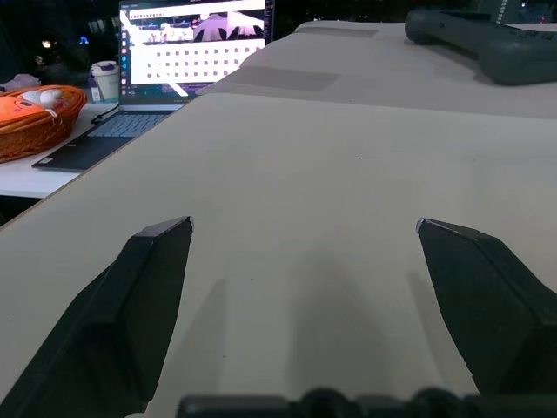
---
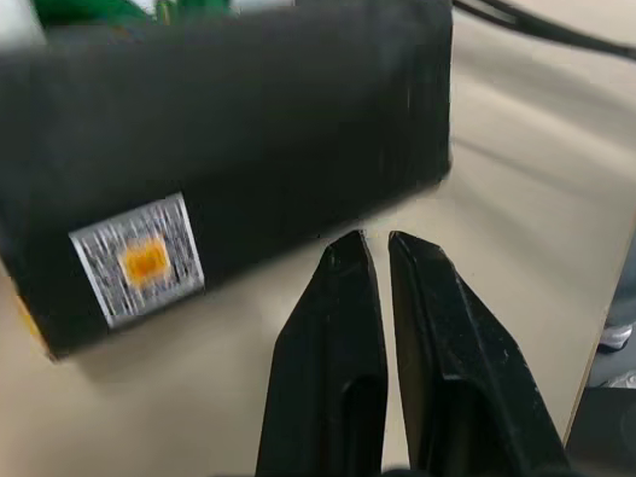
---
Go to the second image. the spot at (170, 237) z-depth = 13.9 centimetres
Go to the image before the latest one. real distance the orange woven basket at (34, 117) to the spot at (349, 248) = 61.2 centimetres
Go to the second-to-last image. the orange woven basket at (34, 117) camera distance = 55.2 centimetres
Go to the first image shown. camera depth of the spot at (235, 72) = 37.5 centimetres
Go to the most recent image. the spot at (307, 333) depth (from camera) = 6.9 centimetres
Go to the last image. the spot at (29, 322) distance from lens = 13.3 centimetres
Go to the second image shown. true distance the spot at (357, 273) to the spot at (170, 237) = 7.9 centimetres
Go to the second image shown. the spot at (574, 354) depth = 20.1 centimetres
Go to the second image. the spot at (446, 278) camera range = 7.7 centimetres
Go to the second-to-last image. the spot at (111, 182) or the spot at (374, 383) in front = The spot at (374, 383)
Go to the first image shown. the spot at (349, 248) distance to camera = 14.5 centimetres
